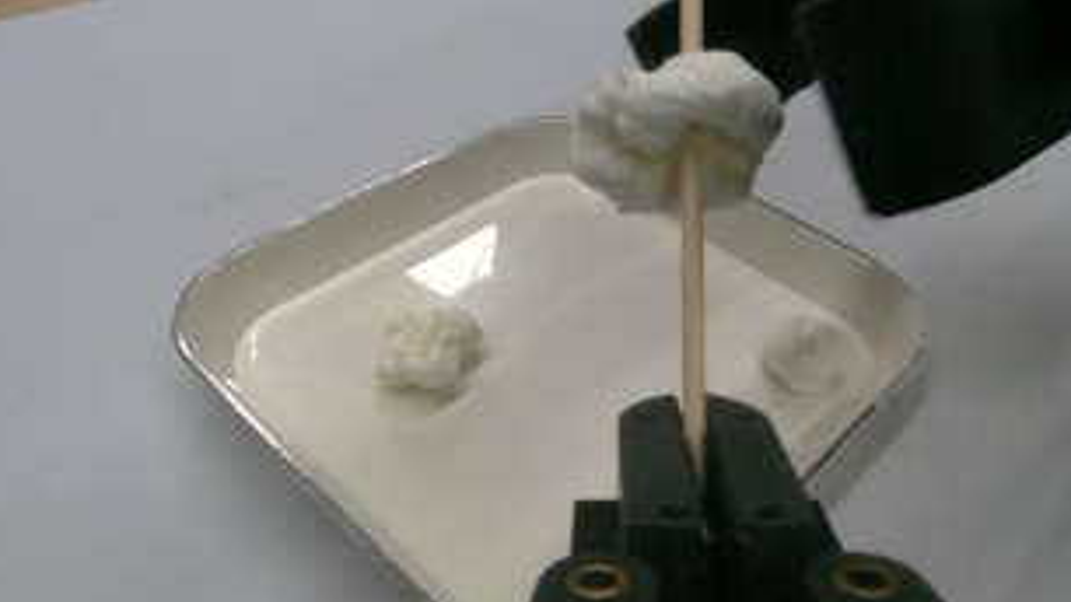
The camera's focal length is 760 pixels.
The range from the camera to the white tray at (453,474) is 18 centimetres.
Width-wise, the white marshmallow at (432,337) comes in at 2 centimetres.
